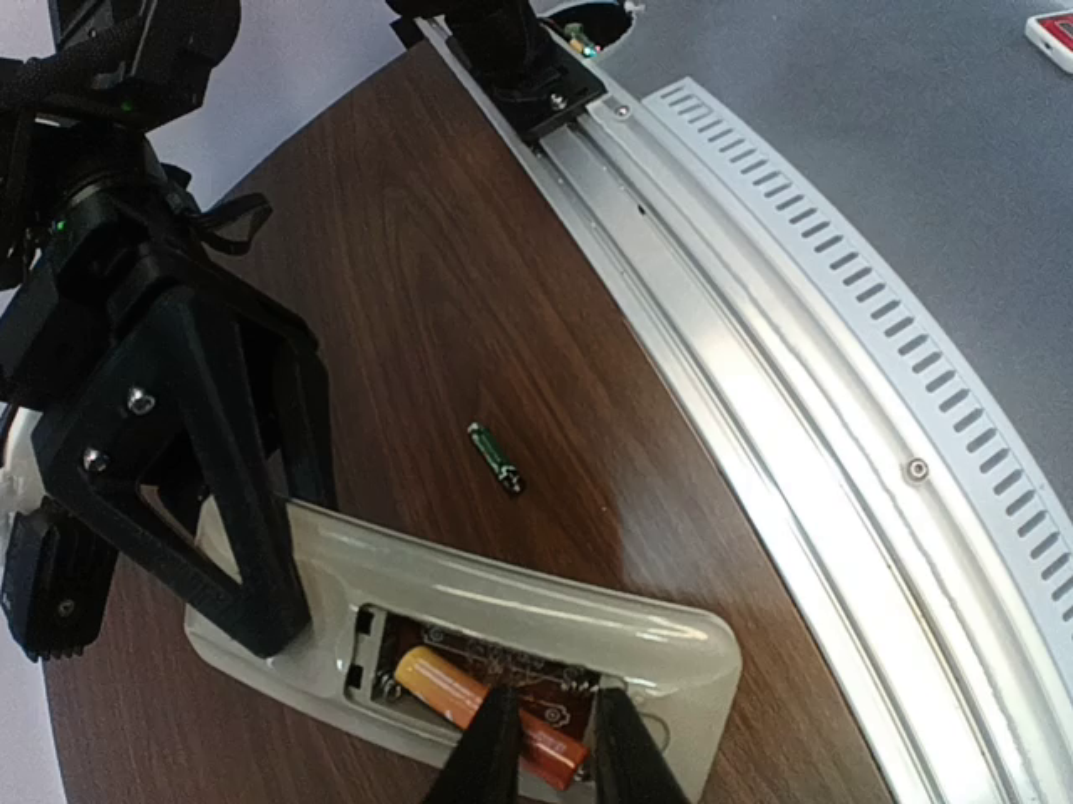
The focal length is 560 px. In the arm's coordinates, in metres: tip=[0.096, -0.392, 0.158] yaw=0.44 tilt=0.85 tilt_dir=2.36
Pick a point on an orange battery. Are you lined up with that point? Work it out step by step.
Orange battery: at (554, 754)
Spot straight below the gripper: (572, 704)
Gap right in the picture ≈ -0.001 m
Gap up in the picture ≈ -0.009 m
Picture right, in the arm's axes = (cos(yaw), sin(yaw)) = (cos(0.44), sin(0.44)) = (0.905, 0.426)
Picture up, in the arm's axes = (-sin(yaw), cos(yaw)) = (-0.426, 0.905)
Move = gap right × picture right + gap up × picture up = -0.001 × (0.905, 0.426) + (-0.009) × (-0.426, 0.905) = (0.003, -0.009) m
New position = tip + move = (0.096, -0.392) + (0.003, -0.009) = (0.099, -0.401) m
Distance to move = √(0.003² + (-0.009)²) = 0.009 m
Lined up (within 0.02 m)? 0.009 < 0.02, so yes
